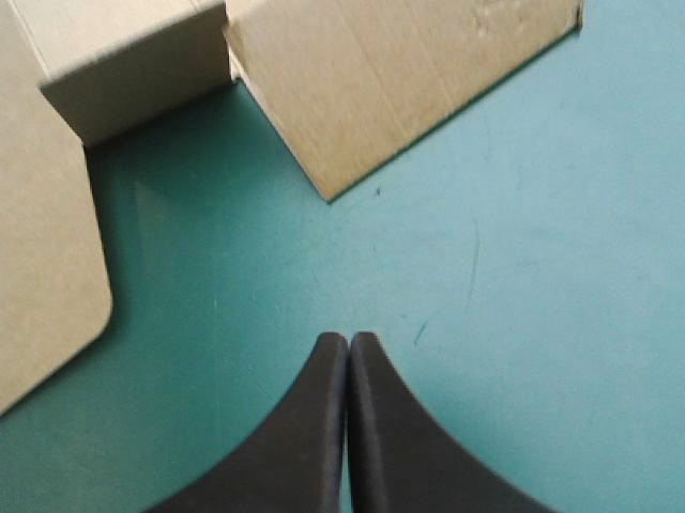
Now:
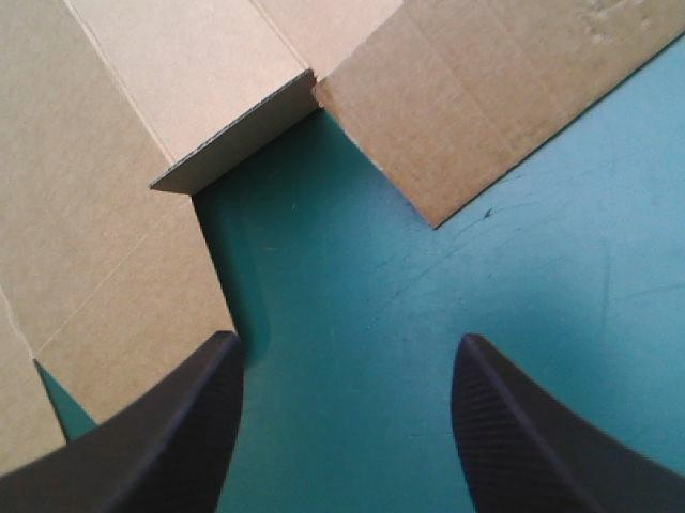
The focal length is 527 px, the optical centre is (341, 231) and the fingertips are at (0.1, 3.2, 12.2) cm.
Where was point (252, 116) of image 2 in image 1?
[161, 37]
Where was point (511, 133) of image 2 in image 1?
[403, 112]
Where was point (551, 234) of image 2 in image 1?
[432, 212]
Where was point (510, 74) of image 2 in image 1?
[406, 52]
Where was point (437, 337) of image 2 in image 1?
[318, 307]
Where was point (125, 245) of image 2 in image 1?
[4, 199]
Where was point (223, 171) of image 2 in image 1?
[124, 127]
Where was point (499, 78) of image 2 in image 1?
[396, 55]
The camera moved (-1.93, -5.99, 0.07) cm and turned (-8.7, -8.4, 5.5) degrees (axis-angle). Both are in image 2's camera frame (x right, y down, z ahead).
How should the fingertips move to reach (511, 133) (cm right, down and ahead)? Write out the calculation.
In image 1: (403, 112)
Lens distortion: small
With the camera's turn undone = (403, 112) rotated by (8.7, 8.4, -5.5) degrees = (472, 10)
Parallax in y = 10 - 133 = -123 px
Pixels from centre = 10 - 231 = -221 px
Depth = (focal length * move down - pixels from centre * move ahead) / parallax = (527 * (-5.99) - (-221) * 0.07) / (-123) = (-3156.73 - (-15.47)) / (-123) = -3141.26 / (-123) = 25.5 cm
Right of the camera = (x - centre x) * depth / focal length = (511 - 341) * 25.5 / 527 = 8.2 cm
Down from the camera = (y - centre y) * depth / focal length = (133 - 231) * 25.5 / 527 = -4.7 cm
Offset = (right, down, depth) - fingertips = (8.2, -4.7, 25.5) - (0.1, 3.2, 12.2) = (8.1, -7.9, 13.3) cm
Between the fingers? no
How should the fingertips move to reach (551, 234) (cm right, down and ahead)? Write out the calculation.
In image 1: (432, 212)
Lens distortion: small
With the camera's turn undone = (432, 212) rotated by (8.7, 8.4, -5.5) degrees = (510, 115)
Parallax in y = 115 - 234 = -119 px
Pixels from centre = 115 - 231 = -116 px
Depth = (focal length * move down - pixels from centre * move ahead) / parallax = (527 * (-5.99) - (-116) * 0.07) / (-119) = (-3156.73 - (-8.12)) / (-119) = -3148.61 / (-119) = 26.5 cm
Right of the camera = (x - centre x) * depth / focal length = (551 - 341) * 26.5 / 527 = 10.6 cm
Down from the camera = (y - centre y) * depth / focal length = (234 - 231) * 26.5 / 527 = 0.2 cm
Offset = (right, down, depth) - fingertips = (10.6, 0.2, 26.5) - (0.1, 3.2, 12.2) = (10.5, -3.0, 14.3) cm
Between the fingers? no
